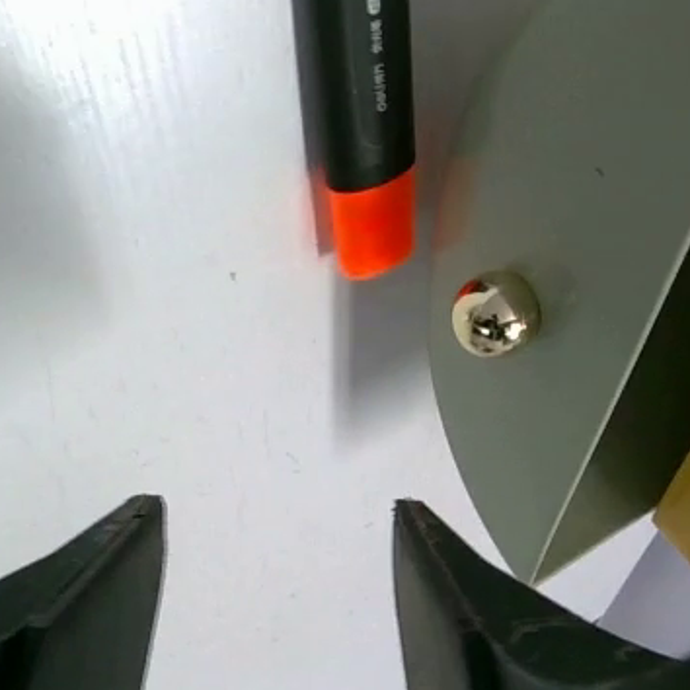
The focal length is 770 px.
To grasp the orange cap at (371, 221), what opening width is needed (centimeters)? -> Looks like 2.4 cm.
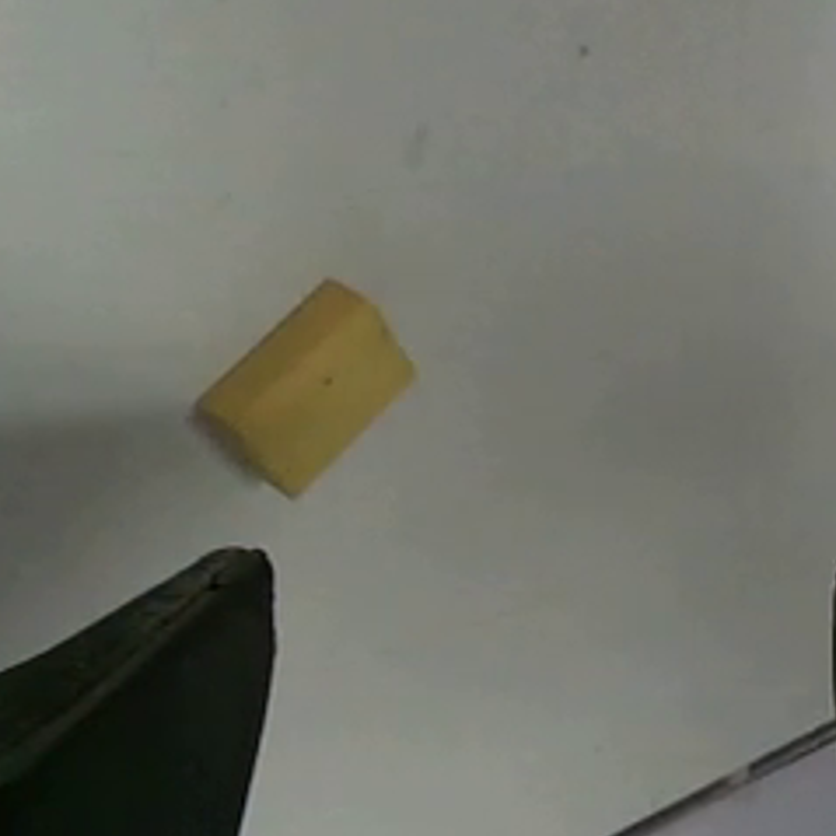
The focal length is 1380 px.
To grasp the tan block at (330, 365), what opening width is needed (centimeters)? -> Looks like 2.3 cm.
